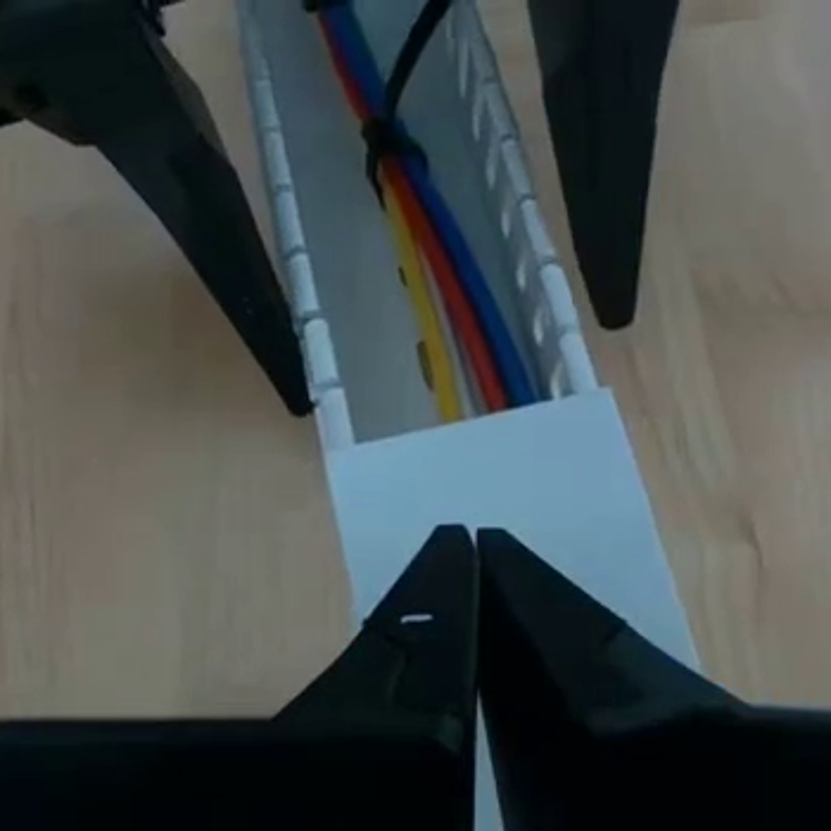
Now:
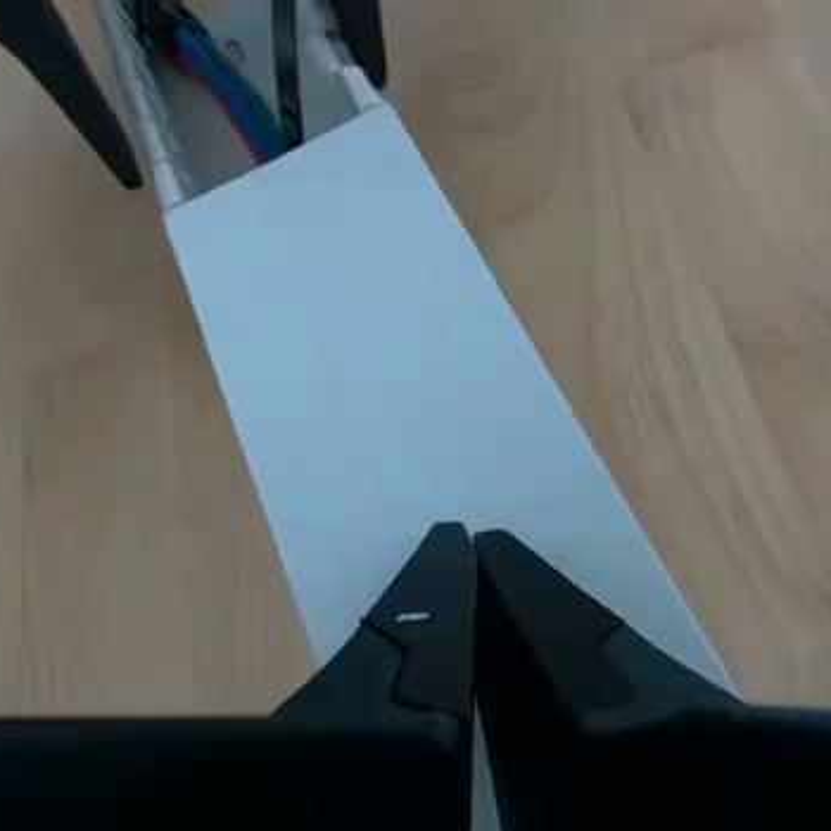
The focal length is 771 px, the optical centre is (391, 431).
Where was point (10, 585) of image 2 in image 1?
[21, 505]
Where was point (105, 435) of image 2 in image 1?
[123, 382]
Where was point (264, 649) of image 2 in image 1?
[255, 586]
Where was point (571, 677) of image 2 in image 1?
on the gripper
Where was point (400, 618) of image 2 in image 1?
on the gripper
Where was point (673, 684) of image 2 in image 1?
on the gripper
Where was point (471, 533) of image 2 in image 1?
on the gripper
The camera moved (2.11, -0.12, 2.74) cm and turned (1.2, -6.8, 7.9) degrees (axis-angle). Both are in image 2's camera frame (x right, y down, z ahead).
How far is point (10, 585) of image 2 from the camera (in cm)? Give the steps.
Same point in image 1: (21, 505)
Lens distortion: small
Without the rotation = (21, 505) rotated by (-1.2, 6.8, -7.9) degrees = (141, 559)
Disparity in x = 141 - 10 = 131 px
Pixels from centre = 141 - 391 = -250 px
Depth = (focal length * move right - pixels from centre * move ahead) / disparity = (771 * 2.11 - (-250) * 2.74) / 131 = (1626.81 - (-685)) / 131 = 2311.81 / 131 = 17.6 cm
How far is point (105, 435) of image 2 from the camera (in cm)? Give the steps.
Same point in image 1: (123, 382)
Lens distortion: small
Without the rotation = (123, 382) rotated by (-1.2, 6.8, -7.9) degrees = (219, 429)
Disparity in x = 219 - 105 = 114 px
Pixels from centre = 219 - 391 = -172 px
Depth = (focal length * move right - pixels from centre * move ahead) / disparity = (771 * 2.11 - (-172) * 2.74) / 114 = (1626.81 - (-471.28)) / 114 = 2098.09 / 114 = 18.4 cm
